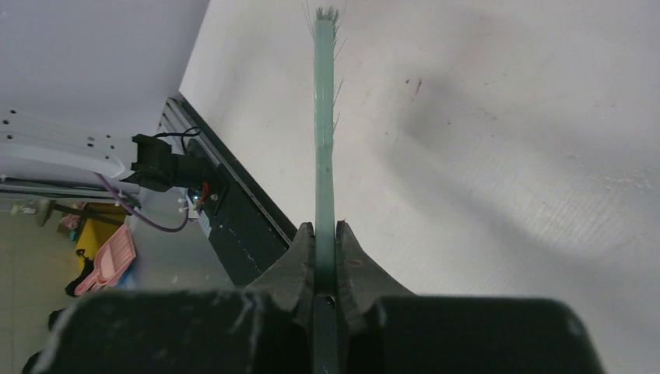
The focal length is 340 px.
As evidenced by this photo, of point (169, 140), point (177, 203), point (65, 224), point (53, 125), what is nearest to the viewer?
point (53, 125)

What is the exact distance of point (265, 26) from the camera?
579mm

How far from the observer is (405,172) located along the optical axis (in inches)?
14.17

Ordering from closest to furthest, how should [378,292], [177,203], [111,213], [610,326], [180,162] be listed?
[378,292] < [610,326] < [180,162] < [177,203] < [111,213]

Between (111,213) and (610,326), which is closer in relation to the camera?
(610,326)

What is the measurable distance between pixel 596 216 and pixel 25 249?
385.4 cm

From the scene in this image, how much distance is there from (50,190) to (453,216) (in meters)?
0.900

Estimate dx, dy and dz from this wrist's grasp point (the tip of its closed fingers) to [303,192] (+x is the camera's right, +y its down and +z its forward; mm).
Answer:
(-37, -15, 317)

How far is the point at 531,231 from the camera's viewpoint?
274 millimetres

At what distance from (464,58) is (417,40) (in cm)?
6.3

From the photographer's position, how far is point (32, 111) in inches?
28.91

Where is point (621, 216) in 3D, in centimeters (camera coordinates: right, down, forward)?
(20.7, 1.9, 23.6)

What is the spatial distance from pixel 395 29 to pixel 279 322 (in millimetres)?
408

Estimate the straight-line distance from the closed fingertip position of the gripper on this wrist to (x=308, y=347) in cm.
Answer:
9.5

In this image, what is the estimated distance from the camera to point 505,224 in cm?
28.7

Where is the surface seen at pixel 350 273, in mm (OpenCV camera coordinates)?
(5, 22, 89)

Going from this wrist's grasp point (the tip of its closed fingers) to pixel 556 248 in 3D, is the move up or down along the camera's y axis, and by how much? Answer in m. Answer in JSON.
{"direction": "down", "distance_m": 0.028}

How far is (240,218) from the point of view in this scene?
1.860ft

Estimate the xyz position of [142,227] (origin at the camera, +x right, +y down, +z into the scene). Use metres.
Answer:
(-0.499, 0.098, 0.883)

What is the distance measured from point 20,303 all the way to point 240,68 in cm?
301.9

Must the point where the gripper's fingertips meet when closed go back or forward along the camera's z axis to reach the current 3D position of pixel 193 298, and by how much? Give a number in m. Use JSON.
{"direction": "back", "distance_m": 0.115}

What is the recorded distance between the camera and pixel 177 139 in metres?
0.776

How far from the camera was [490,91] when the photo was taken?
30.7 cm

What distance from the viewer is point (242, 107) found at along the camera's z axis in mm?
600

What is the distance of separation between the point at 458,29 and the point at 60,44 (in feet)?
2.573

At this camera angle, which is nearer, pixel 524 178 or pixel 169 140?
pixel 524 178

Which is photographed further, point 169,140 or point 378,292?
point 169,140
